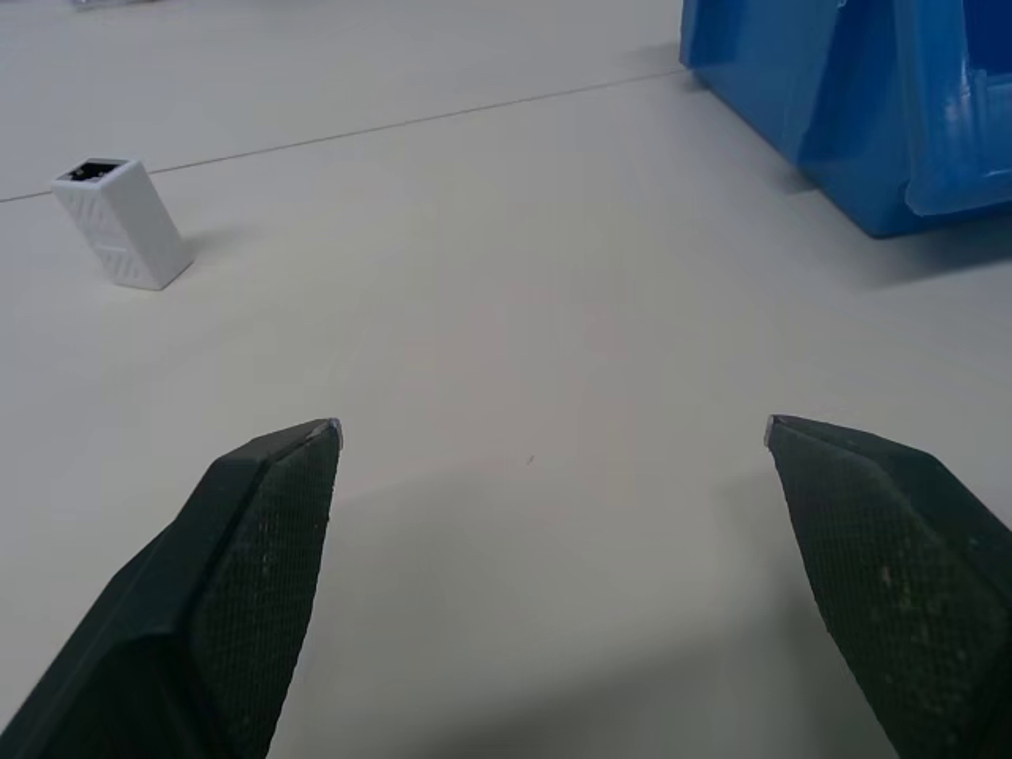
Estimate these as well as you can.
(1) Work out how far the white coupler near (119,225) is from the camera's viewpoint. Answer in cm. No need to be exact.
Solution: 18 centimeters.
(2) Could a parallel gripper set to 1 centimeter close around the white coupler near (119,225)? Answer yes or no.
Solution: No.
